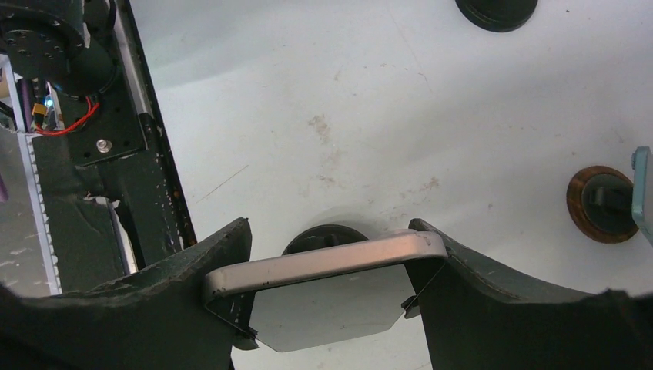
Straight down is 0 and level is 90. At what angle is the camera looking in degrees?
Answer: 13 degrees.
